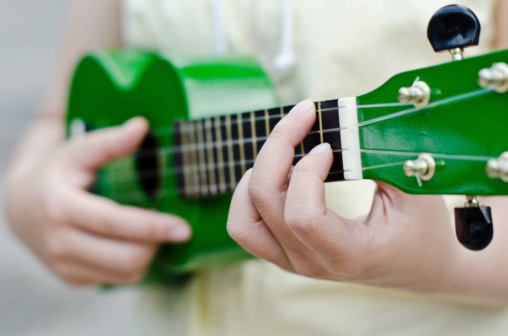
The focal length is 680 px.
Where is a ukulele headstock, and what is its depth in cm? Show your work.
Pixel: (443, 127)
Edge pixels: (443, 7), (465, 246)
Span in the image = √((465 − 443)² + (246 − 7)²) = 240 px
True span ≈ 10.3 cm
Depth = focal length × true span / span in the image = 680 × 10.3 / 240 = 29.2 cm
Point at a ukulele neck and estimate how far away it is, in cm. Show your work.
Pixel: (243, 142)
Edge pixels: (173, 162), (356, 121)
Span in the image = √((356 − 173)² + (162 − 121)²) = 188 px
True span ≈ 10.9 cm
Depth = focal length × true span / span in the image = 680 × 10.9 / 188 = 39.4 cm
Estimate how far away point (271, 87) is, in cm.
44.8
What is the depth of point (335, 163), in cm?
31.2
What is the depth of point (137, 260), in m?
0.48
